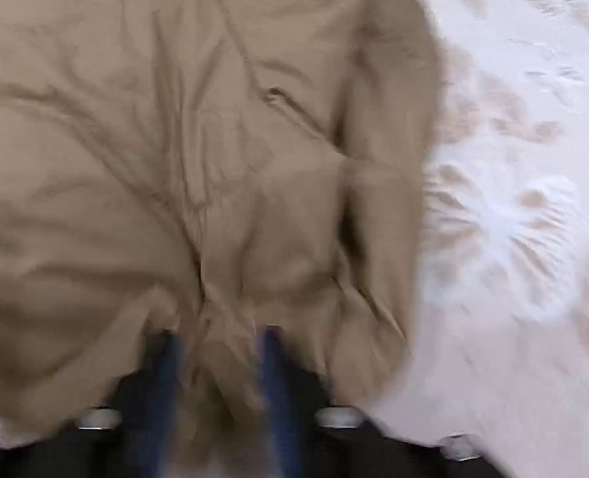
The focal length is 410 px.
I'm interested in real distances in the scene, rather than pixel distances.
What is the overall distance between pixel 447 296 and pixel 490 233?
0.136 ft

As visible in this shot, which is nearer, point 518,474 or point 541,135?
point 518,474

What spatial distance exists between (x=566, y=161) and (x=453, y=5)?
0.161 m

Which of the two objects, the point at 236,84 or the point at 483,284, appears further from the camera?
the point at 483,284

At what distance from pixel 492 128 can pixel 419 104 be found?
7.3cm

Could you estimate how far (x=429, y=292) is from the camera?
0.173 metres

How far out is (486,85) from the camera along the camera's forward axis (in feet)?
0.774

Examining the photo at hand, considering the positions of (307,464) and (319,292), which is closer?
(307,464)

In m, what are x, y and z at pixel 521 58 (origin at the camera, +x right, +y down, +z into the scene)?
(0.175, -0.129, 0.253)

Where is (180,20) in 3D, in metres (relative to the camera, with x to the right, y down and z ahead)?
(-0.036, -0.075, 0.123)

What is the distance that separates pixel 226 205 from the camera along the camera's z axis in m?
0.118

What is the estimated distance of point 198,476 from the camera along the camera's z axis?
0.448 feet

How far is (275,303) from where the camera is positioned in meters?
0.130

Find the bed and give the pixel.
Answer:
[587, 134]

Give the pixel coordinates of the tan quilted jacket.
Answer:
[139, 134]

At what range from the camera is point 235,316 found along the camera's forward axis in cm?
12.7

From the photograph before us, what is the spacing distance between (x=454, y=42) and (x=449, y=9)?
0.050 metres

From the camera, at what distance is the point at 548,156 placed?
0.211m

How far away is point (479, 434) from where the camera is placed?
14.4cm
